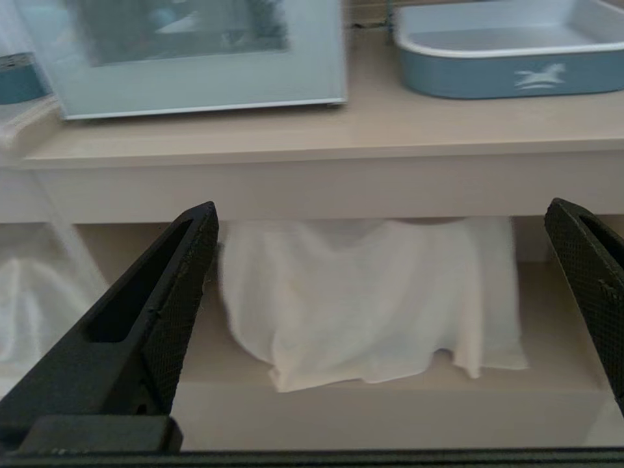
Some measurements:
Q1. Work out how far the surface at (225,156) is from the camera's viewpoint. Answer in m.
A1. 0.503 metres

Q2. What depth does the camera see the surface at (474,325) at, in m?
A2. 0.711 metres

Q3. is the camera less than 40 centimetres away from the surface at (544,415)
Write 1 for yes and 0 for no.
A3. 0

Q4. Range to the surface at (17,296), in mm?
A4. 871 millimetres

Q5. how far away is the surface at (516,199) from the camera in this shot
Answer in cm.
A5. 48.7 centimetres

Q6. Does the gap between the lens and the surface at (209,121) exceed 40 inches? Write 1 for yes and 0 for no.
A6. 0

